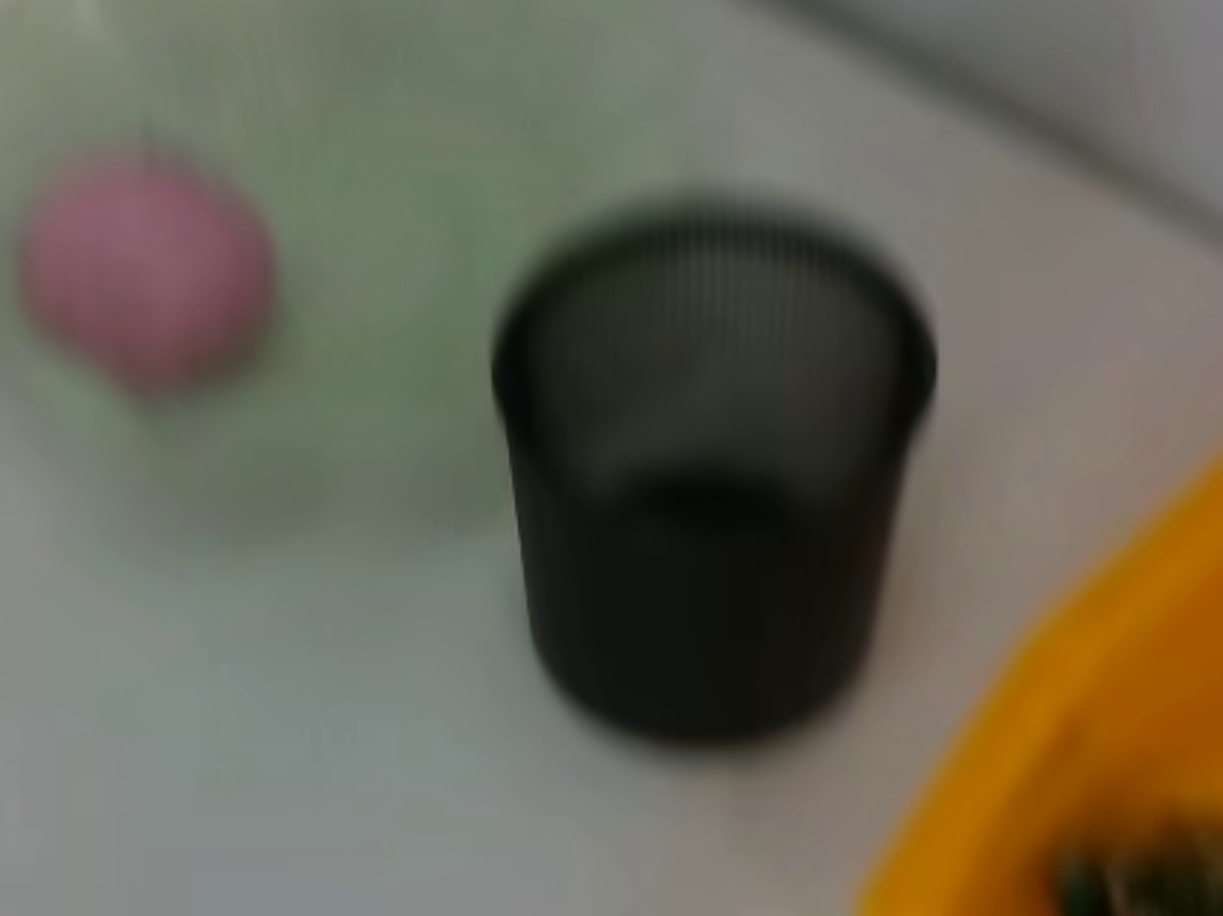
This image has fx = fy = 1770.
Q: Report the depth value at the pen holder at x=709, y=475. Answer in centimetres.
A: approx. 41.8 centimetres
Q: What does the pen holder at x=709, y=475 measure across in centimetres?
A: approx. 7.6 centimetres
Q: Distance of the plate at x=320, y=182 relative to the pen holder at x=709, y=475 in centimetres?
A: approx. 16.4 centimetres
